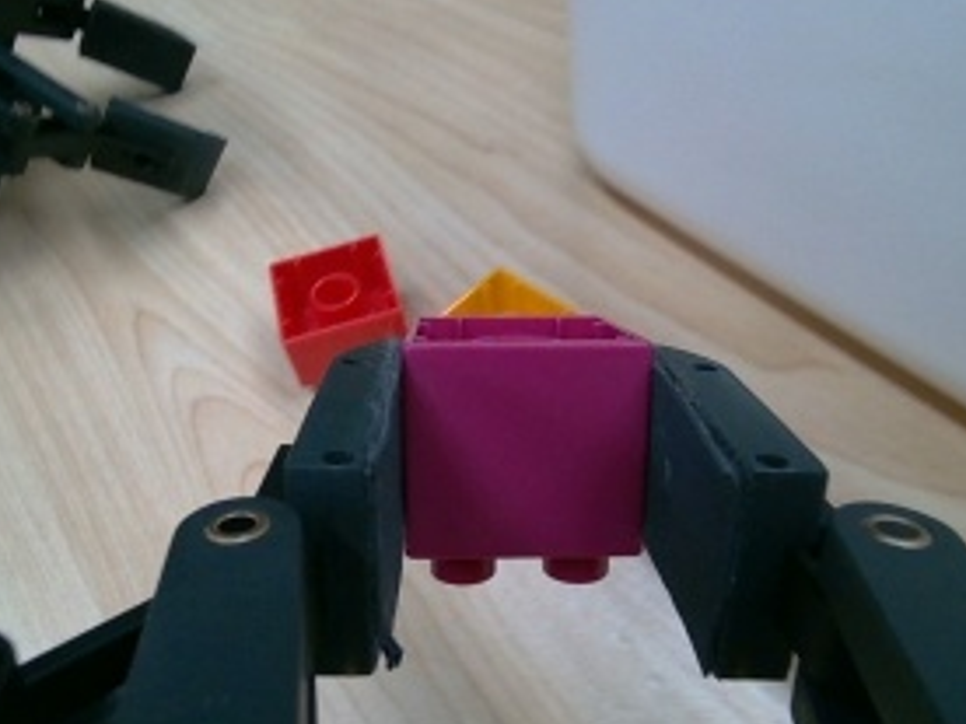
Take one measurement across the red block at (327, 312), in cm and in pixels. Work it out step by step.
Physical span: about 3.1 cm
Edges: (282, 326), (396, 293)
Span in the image = sqrt((396 - 282)^2 + (326 - 293)^2) = 119 px
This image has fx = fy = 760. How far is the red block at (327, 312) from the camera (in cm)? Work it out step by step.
Distance = focal length * physical span / span in the image = 760 * 3.1 / 119 = 19.8 cm
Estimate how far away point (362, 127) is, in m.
0.29
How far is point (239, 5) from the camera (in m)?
0.37
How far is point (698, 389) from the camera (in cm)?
8.8
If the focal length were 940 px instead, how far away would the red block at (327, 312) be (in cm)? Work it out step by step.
Distance = focal length * physical span / span in the image = 940 * 3.1 / 119 = 24.5 cm
